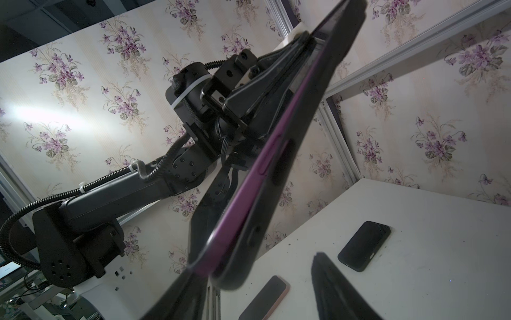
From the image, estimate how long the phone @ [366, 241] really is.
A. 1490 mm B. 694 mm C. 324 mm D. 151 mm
D.
